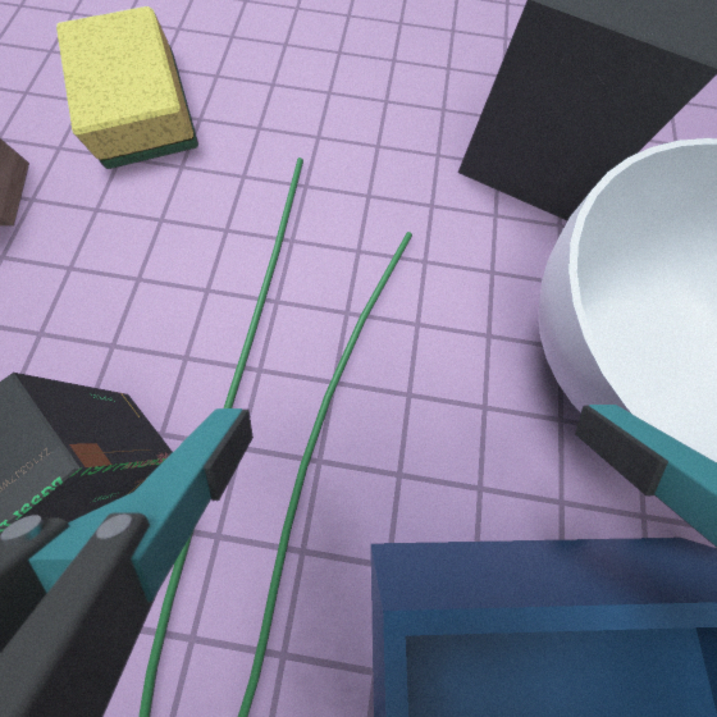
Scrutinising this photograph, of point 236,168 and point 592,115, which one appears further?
point 236,168

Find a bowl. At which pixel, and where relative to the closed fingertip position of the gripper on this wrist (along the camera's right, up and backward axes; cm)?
(642, 293), offset (15.1, 5.8, -8.7)

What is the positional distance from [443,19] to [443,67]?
53 millimetres

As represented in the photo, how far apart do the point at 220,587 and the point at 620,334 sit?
249mm

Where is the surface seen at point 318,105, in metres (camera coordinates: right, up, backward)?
(-0.029, 0.182, -0.218)

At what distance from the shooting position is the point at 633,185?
0.145m

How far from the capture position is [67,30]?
0.636 ft

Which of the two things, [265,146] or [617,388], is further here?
[265,146]

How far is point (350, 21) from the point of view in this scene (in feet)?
0.789

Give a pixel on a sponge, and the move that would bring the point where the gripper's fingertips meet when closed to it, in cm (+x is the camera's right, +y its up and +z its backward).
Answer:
[124, 87], offset (-15.8, 18.3, -9.0)

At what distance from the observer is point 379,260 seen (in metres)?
0.188

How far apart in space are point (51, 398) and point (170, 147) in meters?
0.176

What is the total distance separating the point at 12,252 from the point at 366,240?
8.44 inches

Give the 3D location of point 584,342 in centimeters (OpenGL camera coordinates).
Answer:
(8.0, 0.6, -10.8)

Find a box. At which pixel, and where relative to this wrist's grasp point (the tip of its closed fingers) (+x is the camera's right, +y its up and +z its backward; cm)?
(69, 448), offset (-11.5, -1.1, -0.9)

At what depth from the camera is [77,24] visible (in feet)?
0.641

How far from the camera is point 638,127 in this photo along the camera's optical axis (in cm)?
14.1

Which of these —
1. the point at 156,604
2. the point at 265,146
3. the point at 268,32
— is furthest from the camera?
the point at 268,32

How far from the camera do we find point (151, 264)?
0.183 meters

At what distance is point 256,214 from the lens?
0.194 meters
